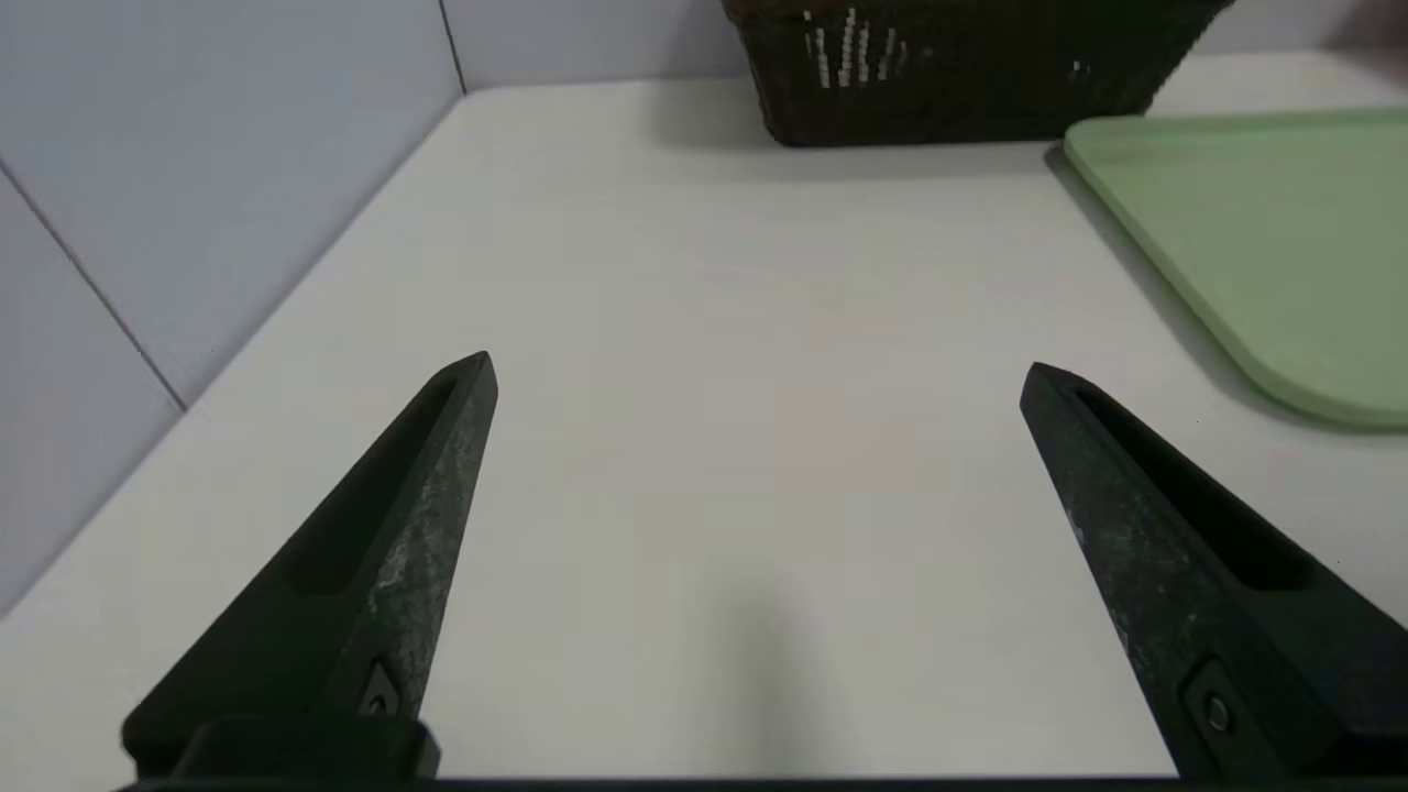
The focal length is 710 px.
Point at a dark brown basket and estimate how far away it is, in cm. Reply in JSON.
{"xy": [877, 69], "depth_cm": 40.9}
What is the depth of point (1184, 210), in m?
0.365
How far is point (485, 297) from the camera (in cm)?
35.0
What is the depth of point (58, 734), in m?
0.194
